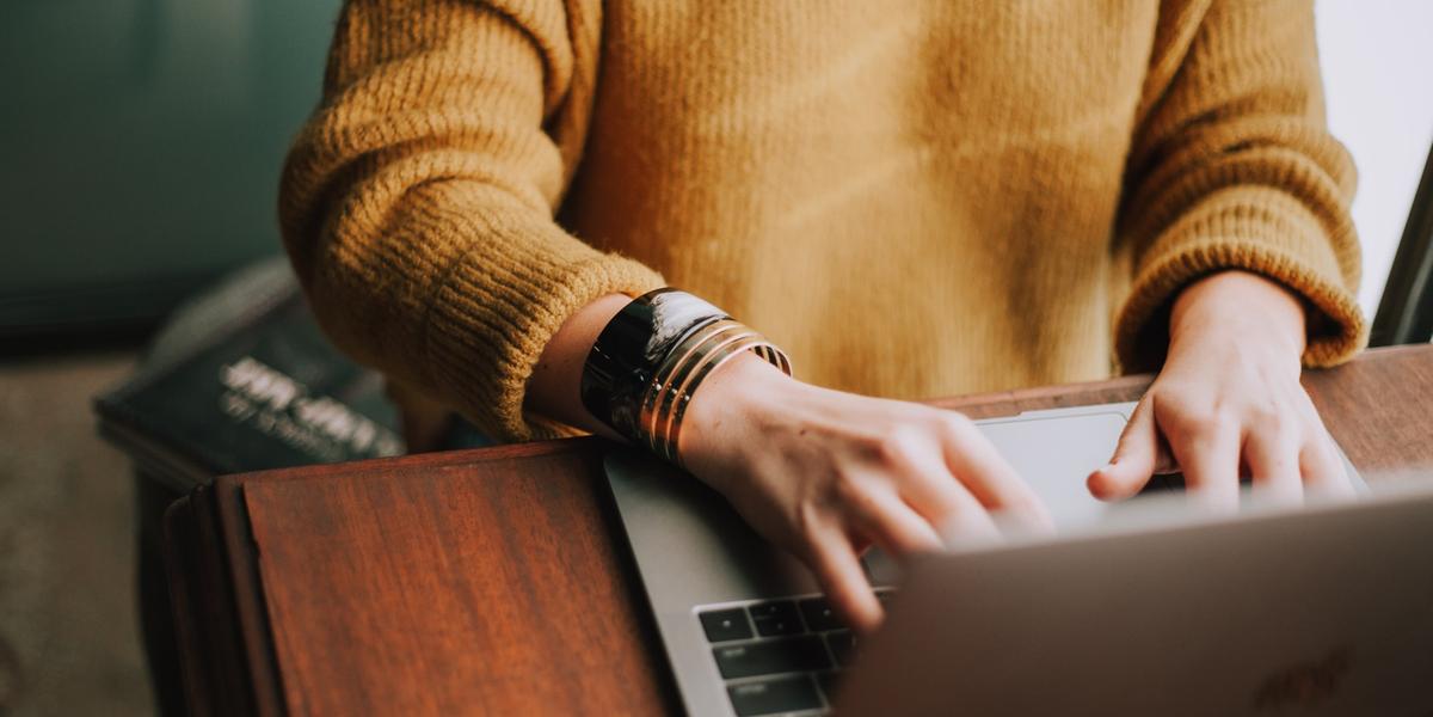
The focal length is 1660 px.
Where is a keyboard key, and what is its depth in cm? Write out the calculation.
Position in the image: (772, 657)
Opposite edges: (717, 661), (824, 653)
Size in pixels = √((824 − 717)² + (661 − 653)²) = 107 px
Actual size ≈ 3.6 cm
Depth = focal length × actual size / size in pixels = 1660 × 3.6 / 107 = 55.9 cm
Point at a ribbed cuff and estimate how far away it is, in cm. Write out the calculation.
Position in the image: (1249, 252)
Opposite edges: (1132, 287), (1355, 273)
Size in pixels = √((1355 − 1132)² + (287 − 273)²) = 223 px
Actual size ≈ 10.1 cm
Depth = focal length × actual size / size in pixels = 1660 × 10.1 / 223 = 75.2 cm
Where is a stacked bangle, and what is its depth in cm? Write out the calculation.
Position in the image: (662, 365)
Opposite edges: (592, 414), (731, 318)
Size in pixels = √((731 − 592)² + (414 − 318)²) = 169 px
Actual size ≈ 6.4 cm
Depth = focal length × actual size / size in pixels = 1660 × 6.4 / 169 = 62.9 cm
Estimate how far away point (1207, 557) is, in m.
0.47
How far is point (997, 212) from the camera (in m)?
0.88
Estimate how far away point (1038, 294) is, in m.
0.91
